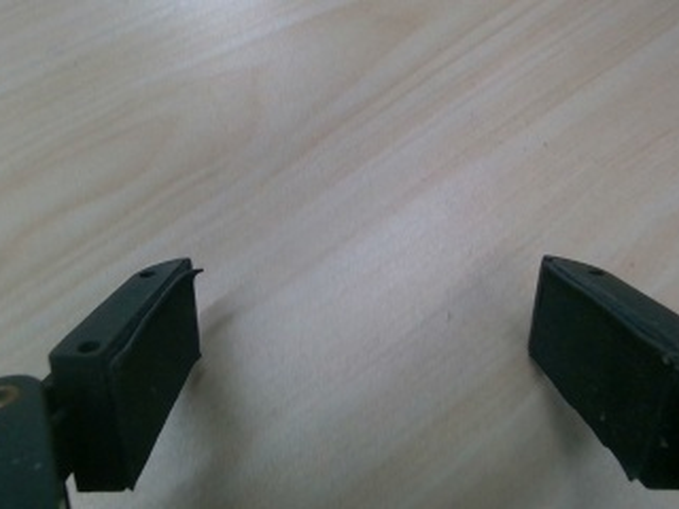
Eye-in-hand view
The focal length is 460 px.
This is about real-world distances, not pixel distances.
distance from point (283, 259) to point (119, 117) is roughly 7 centimeters
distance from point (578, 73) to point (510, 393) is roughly 10 centimeters
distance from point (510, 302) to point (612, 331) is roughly 5 centimeters
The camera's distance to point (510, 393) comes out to 11 centimeters.
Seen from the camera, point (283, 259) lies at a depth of 12 centimeters.
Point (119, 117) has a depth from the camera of 14 centimeters.
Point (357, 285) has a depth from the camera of 12 centimeters.
